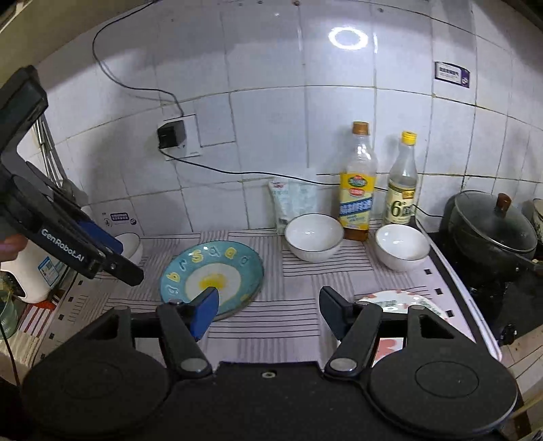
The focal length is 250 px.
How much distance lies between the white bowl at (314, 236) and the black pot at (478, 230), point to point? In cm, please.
Best guess: 36 cm.
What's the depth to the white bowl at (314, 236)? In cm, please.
Looks like 53 cm.
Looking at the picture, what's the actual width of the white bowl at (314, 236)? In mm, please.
The white bowl at (314, 236): about 115 mm.
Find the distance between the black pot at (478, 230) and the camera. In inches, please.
I'd estimate 15 in.
